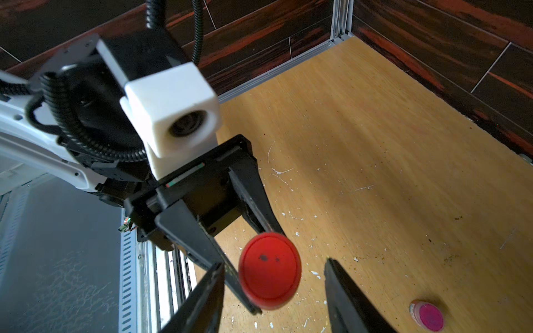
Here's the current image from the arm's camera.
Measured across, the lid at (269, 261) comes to 32 mm.
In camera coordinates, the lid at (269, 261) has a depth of 98 mm.
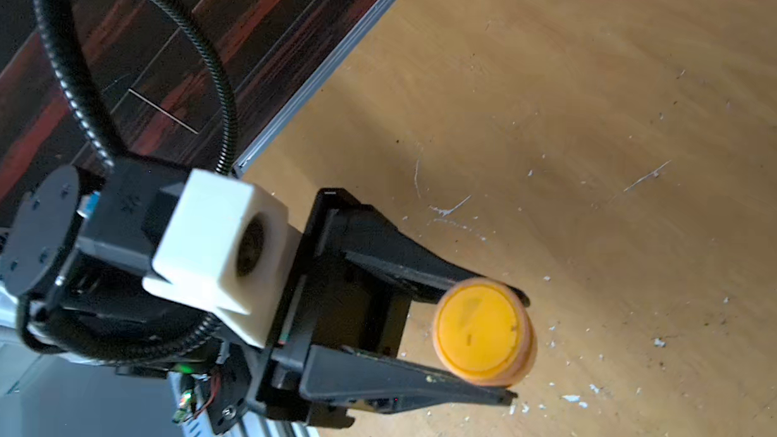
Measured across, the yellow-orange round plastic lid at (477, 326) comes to 30 mm.
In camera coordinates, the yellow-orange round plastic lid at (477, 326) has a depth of 146 mm.
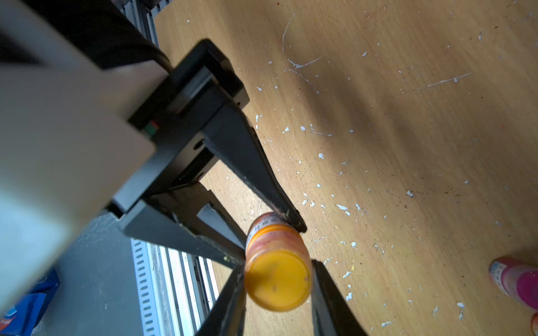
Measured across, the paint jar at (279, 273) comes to 28 mm.
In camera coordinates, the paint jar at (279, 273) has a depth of 80 mm.
